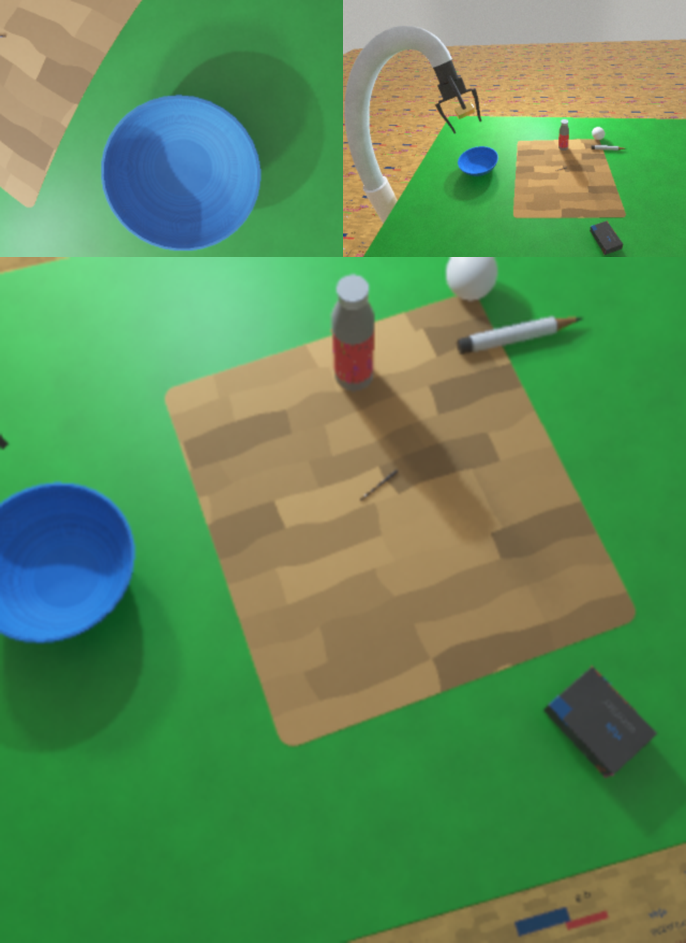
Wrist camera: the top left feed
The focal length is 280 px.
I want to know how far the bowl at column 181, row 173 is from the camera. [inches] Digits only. 12.9
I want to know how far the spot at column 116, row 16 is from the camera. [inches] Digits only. 12.8
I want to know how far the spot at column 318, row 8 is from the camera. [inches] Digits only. 11.4
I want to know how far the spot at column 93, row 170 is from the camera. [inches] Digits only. 13.7
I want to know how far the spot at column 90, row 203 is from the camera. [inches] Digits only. 13.9
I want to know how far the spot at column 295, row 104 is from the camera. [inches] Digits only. 12.0
